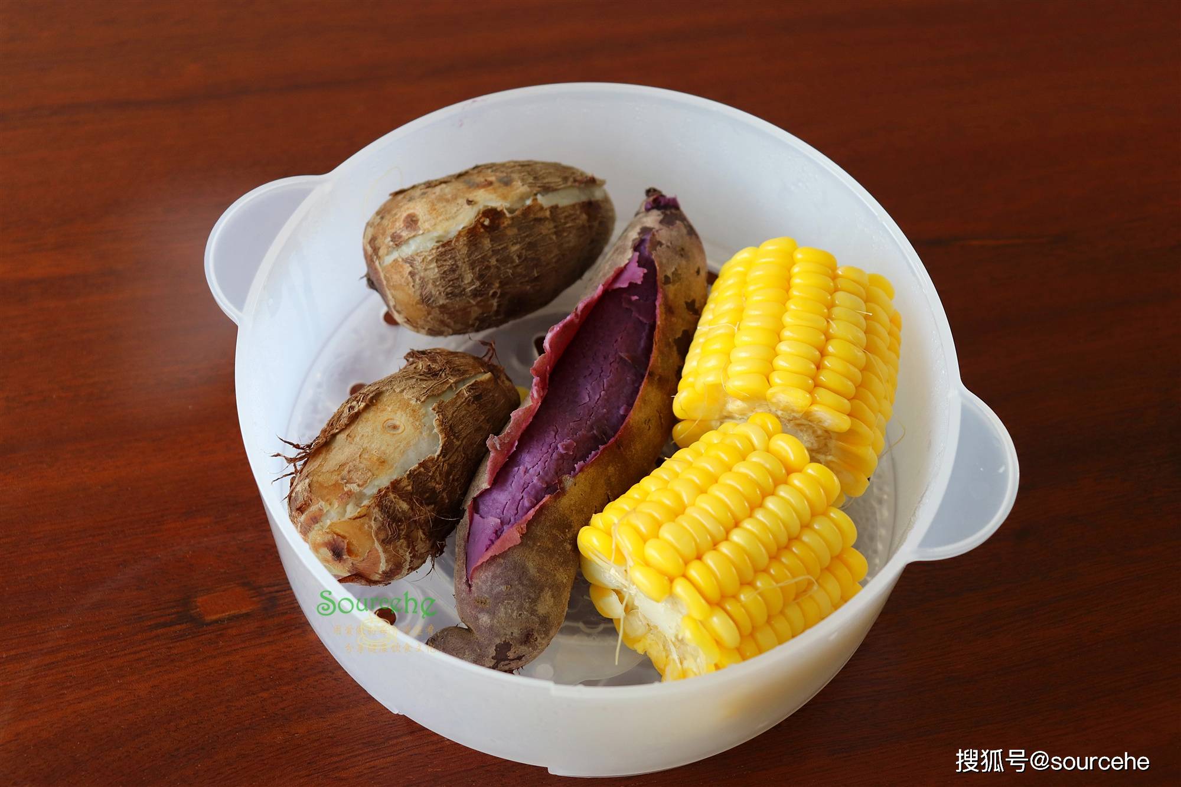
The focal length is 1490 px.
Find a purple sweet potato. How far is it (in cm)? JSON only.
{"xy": [575, 437], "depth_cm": 42.8}
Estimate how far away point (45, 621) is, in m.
0.442
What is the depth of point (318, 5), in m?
0.587
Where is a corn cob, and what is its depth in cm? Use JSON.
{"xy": [721, 551], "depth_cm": 39.4}
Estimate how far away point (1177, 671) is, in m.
0.442
